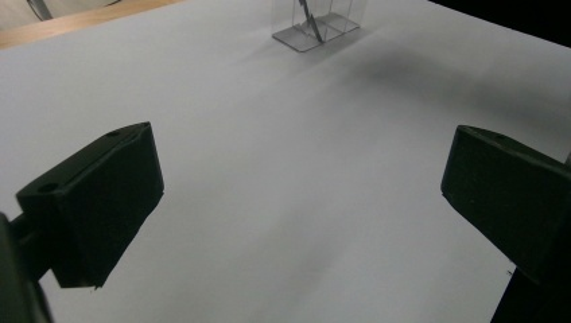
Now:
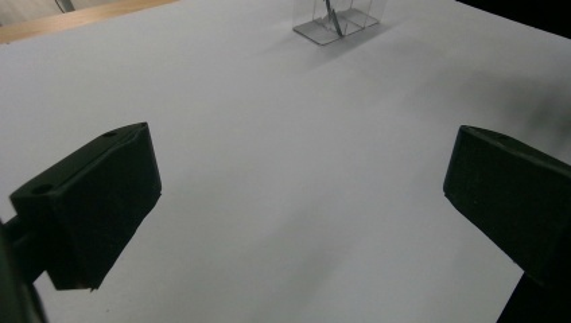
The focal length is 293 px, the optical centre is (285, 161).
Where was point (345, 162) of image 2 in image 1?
[328, 174]
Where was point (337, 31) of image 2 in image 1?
[317, 37]
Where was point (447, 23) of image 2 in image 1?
[427, 26]
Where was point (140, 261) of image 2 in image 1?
[111, 294]
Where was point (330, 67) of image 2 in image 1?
[311, 75]
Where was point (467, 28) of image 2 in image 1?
[447, 31]
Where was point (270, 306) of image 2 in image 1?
out of view
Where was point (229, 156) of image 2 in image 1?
[207, 173]
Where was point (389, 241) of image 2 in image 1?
[376, 257]
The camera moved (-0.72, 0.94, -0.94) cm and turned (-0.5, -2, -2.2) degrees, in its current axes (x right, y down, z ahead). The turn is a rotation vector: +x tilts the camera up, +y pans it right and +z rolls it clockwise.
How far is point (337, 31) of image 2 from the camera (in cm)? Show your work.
Same point in image 1: (317, 37)
Lens distortion: small
With the camera's turn undone = (317, 37) rotated by (0.5, 2, 2.2) degrees = (332, 35)
Parallax in x = 332 - 337 = -5 px, too small to triangulate
Estimated depth ≈ 38.7 cm
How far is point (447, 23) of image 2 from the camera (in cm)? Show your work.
Same point in image 1: (427, 26)
Lens distortion: small
With the camera's turn undone = (427, 26) rotated by (0.5, 2, 2.2) degrees = (446, 26)
Parallax in y = 26 - 23 = 3 px, too small to triangulate
Estimated depth ≈ 44.0 cm
